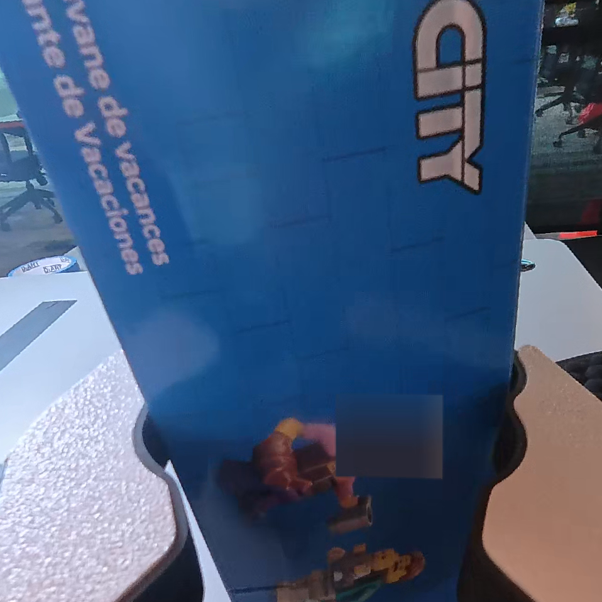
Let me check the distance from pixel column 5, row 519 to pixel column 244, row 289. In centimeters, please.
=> 5.0 cm
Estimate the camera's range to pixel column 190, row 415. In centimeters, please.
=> 9.5 cm
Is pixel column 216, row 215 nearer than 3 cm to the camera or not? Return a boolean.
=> false
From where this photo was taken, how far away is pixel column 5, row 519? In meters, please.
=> 0.074 m
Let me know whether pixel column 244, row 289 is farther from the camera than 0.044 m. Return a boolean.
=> true
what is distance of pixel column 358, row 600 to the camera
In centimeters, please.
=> 12.1 cm
